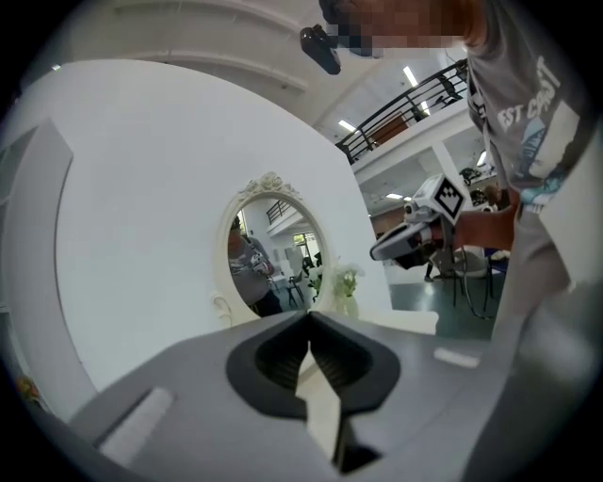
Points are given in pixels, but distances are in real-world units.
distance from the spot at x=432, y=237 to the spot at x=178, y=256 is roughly 65.8 centimetres
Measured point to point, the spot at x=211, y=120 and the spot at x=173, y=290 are 72.8 centimetres apart.
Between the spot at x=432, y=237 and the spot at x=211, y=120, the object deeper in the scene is the spot at x=211, y=120.
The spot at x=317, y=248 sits 71.6 centimetres from the camera.
